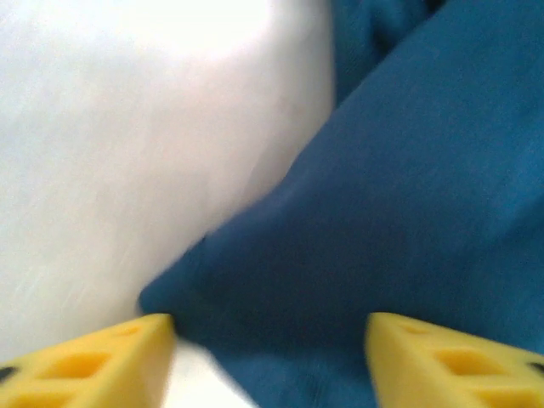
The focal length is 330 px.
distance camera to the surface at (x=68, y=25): 9.1 centimetres
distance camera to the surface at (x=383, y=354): 8.2 centimetres
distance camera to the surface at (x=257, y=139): 10.7 centimetres
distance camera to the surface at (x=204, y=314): 9.0 centimetres
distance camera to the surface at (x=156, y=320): 8.4 centimetres
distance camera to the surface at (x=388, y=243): 8.7 centimetres
